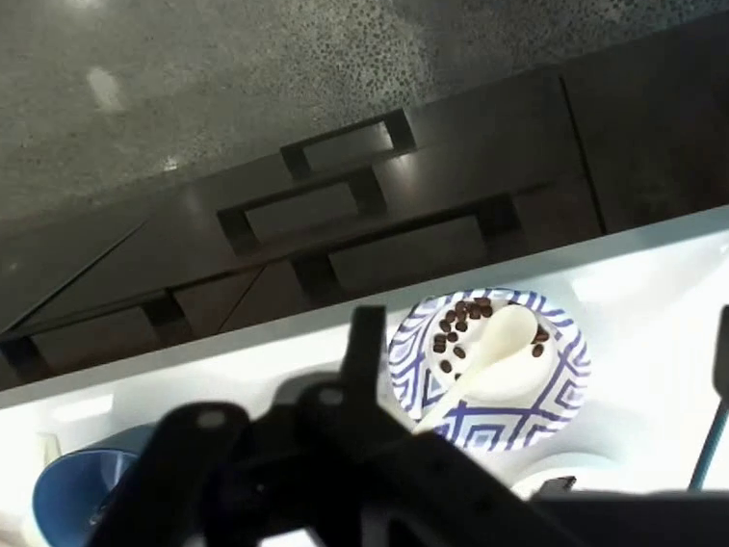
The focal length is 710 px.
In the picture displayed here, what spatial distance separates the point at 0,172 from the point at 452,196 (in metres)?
1.217

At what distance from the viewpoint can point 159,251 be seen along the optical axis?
3.315 feet

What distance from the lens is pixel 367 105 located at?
4.442 ft

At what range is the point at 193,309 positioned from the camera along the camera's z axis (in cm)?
74.7

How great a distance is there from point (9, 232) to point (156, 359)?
1174mm

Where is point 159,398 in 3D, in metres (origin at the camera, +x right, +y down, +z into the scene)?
(-0.182, 0.111, 0.653)

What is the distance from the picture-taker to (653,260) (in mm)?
506

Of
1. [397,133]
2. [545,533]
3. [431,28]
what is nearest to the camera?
[545,533]

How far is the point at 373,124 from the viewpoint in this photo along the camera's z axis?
1.273 m

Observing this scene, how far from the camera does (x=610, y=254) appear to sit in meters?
0.518

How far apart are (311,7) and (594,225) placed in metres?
0.894

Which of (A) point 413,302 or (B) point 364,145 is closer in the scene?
(A) point 413,302

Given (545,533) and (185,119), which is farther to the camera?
(185,119)

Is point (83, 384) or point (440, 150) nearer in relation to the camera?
point (83, 384)

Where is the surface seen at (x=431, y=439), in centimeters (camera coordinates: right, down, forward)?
(1.0, 2.3, 9.9)

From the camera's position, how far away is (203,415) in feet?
0.371

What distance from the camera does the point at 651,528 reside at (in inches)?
3.51

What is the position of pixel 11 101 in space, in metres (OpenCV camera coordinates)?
(-0.721, -0.355, 1.506)

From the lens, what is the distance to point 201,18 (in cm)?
134.0

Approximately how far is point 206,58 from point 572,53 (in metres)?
0.690

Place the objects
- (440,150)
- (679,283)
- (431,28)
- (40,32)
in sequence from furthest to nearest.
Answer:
1. (40,32)
2. (431,28)
3. (440,150)
4. (679,283)

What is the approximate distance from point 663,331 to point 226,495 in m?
0.495

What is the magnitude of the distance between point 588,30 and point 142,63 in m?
0.851
